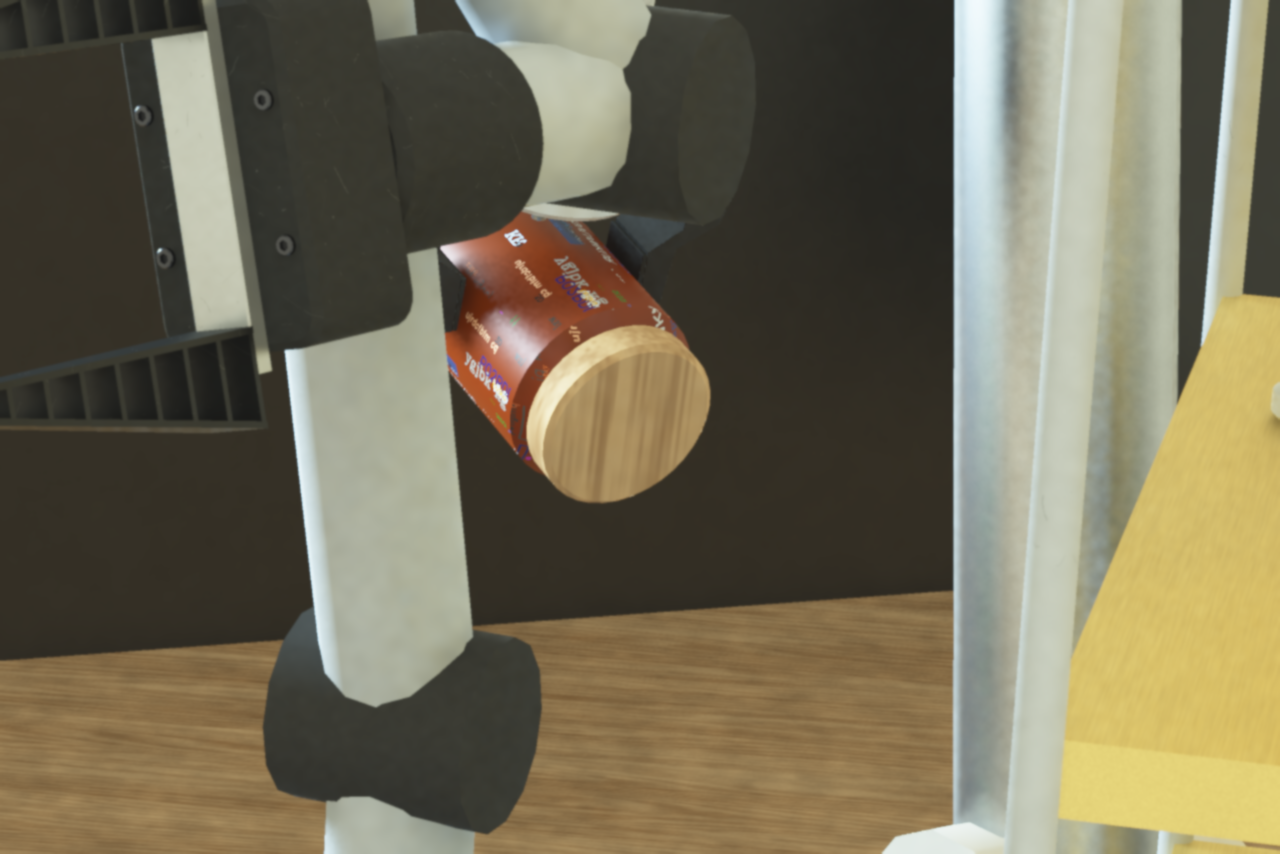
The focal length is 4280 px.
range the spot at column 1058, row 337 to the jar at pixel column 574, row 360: 2.1 feet.
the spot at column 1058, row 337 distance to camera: 2.5 feet.
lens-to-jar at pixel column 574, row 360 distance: 4.5 feet.
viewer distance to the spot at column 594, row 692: 14.8 feet.
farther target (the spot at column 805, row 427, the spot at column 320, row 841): The spot at column 805, row 427.
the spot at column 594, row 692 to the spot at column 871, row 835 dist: 1.6 feet.
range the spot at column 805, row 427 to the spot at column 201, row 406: 12.5 feet.
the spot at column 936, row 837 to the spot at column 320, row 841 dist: 9.5 feet.
